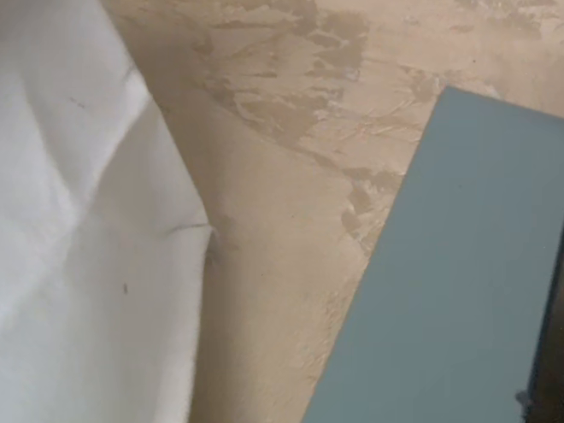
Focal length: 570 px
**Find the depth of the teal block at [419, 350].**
11.9 centimeters, roughly.

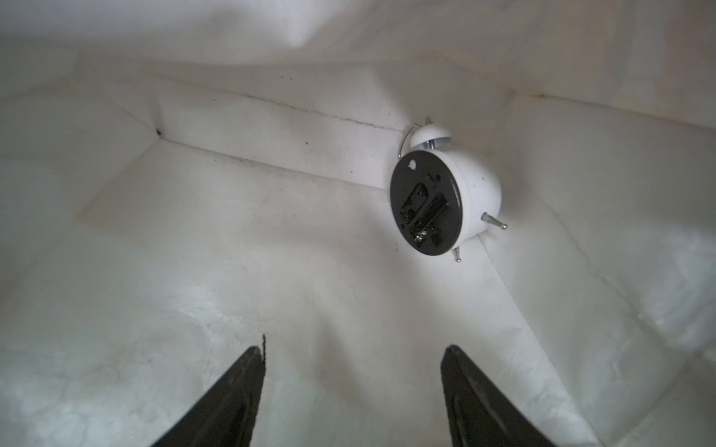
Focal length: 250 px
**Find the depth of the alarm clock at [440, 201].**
18.2 centimeters, roughly.

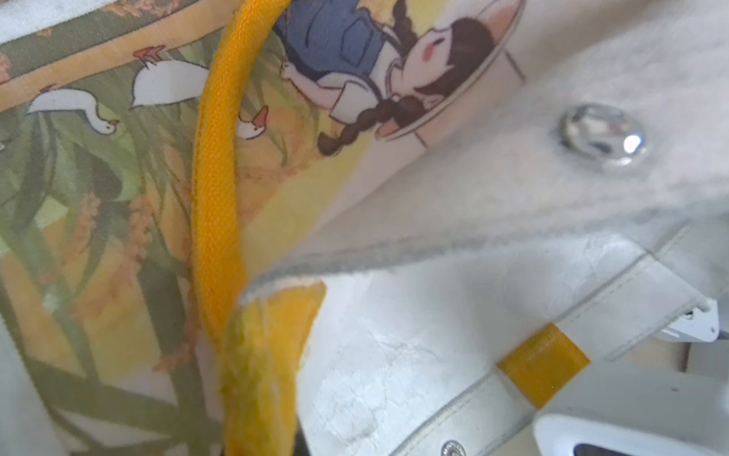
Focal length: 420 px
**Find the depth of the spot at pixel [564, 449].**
17.5 centimeters, roughly.

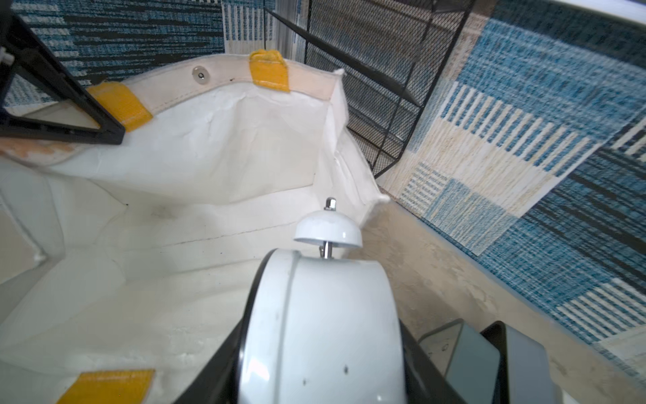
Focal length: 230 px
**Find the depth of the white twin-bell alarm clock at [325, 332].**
6.9 centimeters, roughly.

